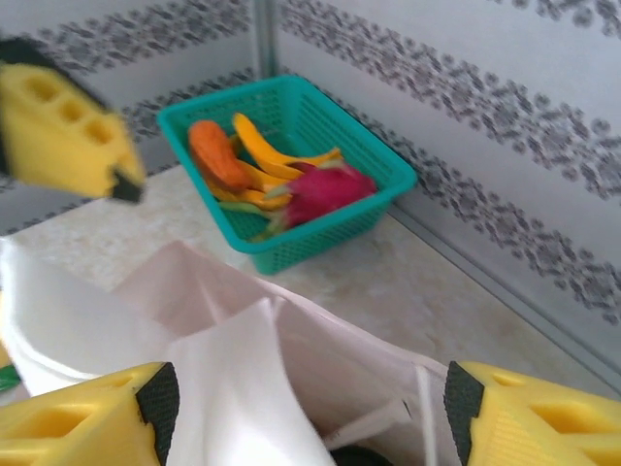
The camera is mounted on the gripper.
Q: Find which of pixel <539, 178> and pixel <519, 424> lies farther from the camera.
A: Pixel <539, 178> is farther.
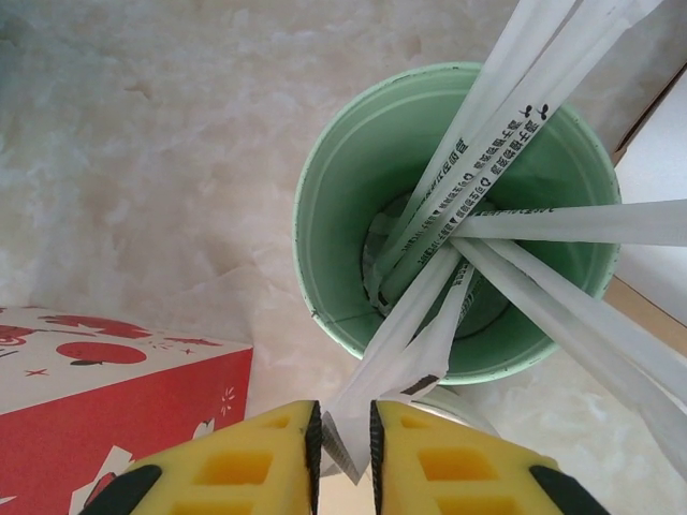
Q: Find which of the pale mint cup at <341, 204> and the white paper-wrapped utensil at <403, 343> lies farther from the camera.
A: The pale mint cup is farther.
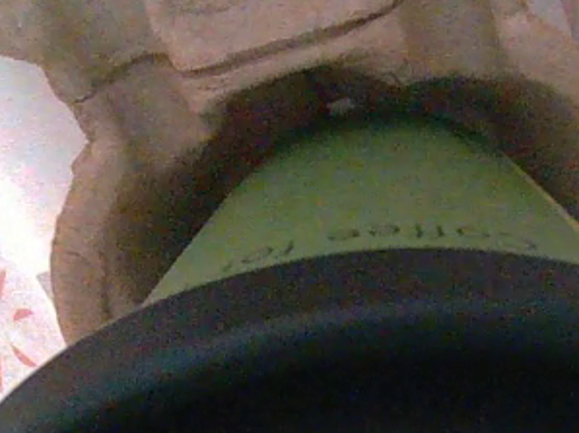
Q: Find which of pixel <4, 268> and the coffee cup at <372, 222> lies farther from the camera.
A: Pixel <4, 268> is farther.
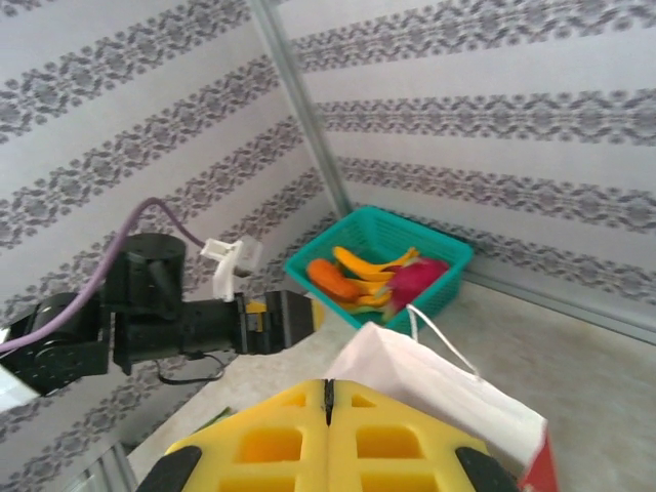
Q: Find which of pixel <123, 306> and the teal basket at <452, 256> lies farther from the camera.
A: The teal basket at <452, 256> is farther.
